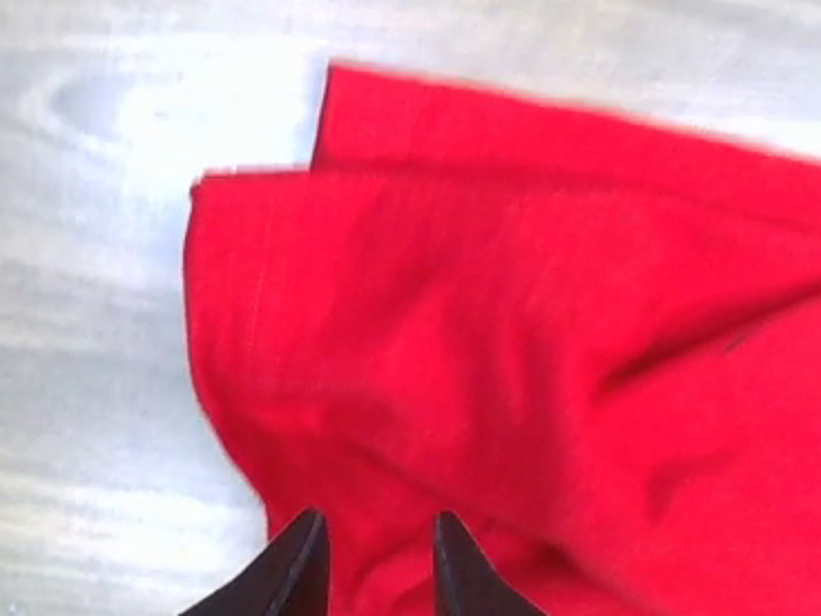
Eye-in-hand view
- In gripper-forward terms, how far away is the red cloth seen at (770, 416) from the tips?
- 5.0 cm
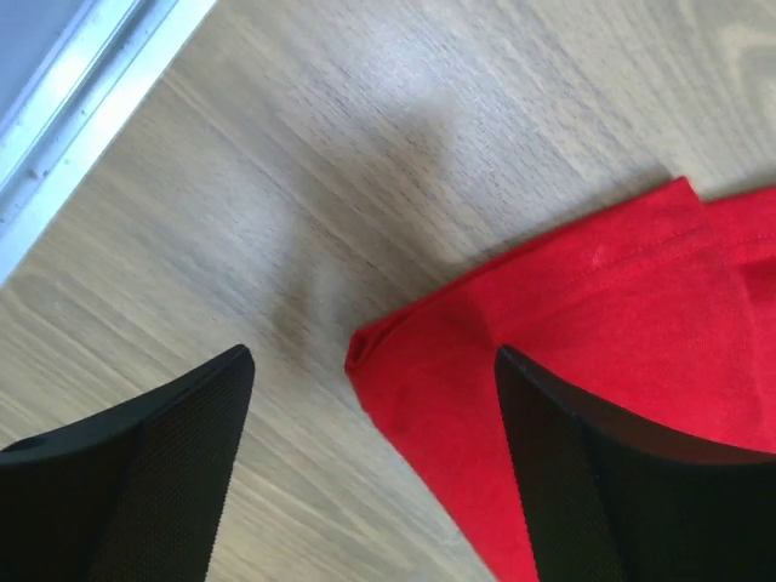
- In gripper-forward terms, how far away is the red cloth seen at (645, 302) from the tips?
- 2.0 cm
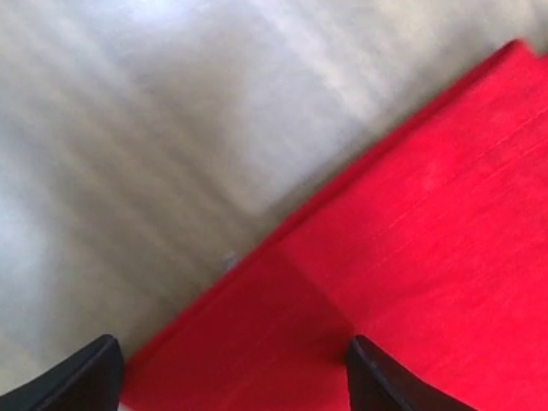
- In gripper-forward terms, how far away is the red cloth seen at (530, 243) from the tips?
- 2.7 cm
